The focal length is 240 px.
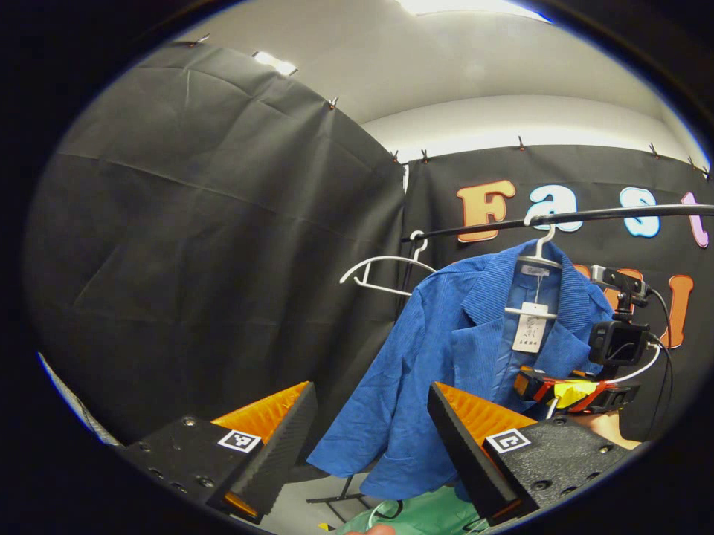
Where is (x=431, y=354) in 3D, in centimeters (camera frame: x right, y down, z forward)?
(11.3, 15.3, 33.3)

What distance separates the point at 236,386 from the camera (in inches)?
22.17

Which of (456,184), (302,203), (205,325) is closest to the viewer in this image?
(205,325)

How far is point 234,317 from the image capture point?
0.590 meters

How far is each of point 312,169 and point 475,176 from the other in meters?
0.734

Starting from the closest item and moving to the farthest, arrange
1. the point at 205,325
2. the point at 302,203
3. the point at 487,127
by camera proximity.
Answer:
1. the point at 205,325
2. the point at 302,203
3. the point at 487,127

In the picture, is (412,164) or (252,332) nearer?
(252,332)

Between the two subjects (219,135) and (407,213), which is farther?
(407,213)

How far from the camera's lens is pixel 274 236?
69.1 centimetres

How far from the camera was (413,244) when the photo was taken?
0.649 metres

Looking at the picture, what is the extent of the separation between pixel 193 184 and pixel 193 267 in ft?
0.828

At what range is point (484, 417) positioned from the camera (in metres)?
0.082

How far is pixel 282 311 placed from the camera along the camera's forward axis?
708mm

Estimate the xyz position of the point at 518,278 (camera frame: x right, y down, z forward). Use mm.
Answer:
(244, 18, 301)

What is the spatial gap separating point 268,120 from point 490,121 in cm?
191.1

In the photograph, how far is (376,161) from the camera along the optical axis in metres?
1.043

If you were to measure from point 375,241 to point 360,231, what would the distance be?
0.306 feet

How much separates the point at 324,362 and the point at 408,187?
3.460 feet

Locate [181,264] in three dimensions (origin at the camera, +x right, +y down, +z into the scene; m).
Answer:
(-0.445, -0.008, 0.479)

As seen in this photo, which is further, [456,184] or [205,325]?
[456,184]

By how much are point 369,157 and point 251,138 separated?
0.576 meters

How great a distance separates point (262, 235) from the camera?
66.3 cm

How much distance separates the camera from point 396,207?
112.0 cm
